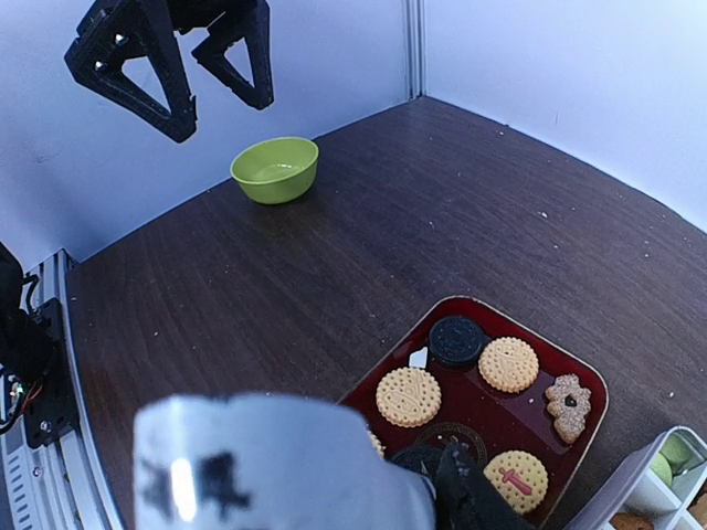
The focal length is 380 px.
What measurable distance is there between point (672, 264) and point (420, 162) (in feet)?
1.186

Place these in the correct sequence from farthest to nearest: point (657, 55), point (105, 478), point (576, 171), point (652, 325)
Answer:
1. point (576, 171)
2. point (657, 55)
3. point (652, 325)
4. point (105, 478)

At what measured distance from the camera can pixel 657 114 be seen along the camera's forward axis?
1.231ft

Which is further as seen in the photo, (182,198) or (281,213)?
(182,198)

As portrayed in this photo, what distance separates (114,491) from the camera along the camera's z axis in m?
0.221

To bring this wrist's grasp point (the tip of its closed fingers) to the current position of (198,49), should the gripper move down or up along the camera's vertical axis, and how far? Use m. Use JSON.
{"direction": "up", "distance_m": 0.212}

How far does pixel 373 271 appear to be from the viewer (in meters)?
0.371

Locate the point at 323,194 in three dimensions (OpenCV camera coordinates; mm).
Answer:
(-46, -85, 469)

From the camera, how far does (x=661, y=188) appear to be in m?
0.423

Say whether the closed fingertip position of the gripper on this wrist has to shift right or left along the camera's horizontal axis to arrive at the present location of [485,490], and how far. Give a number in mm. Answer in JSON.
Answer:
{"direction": "right", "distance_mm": 25}

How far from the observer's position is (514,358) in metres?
0.273

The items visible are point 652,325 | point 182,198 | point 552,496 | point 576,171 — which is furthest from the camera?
point 182,198

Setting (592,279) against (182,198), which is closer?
(592,279)

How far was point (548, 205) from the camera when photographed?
0.422 meters

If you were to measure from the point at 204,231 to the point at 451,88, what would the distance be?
527 mm

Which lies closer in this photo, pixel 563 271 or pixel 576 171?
pixel 563 271

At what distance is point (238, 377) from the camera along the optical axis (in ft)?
0.976

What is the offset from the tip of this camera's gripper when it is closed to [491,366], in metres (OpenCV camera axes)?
(0.100, 0.026, 0.179)

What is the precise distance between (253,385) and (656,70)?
0.606 metres

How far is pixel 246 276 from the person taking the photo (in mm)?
380

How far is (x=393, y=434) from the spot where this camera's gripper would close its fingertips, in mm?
175

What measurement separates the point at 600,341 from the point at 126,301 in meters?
0.490

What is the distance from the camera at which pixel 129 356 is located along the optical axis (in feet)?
1.038

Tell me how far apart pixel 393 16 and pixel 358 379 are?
638 millimetres

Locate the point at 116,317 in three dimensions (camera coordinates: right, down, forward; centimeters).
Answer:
(-26.9, 6.1, 35.3)

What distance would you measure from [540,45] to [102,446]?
747 millimetres

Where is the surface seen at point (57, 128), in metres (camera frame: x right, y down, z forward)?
(-0.400, -0.177, 0.364)
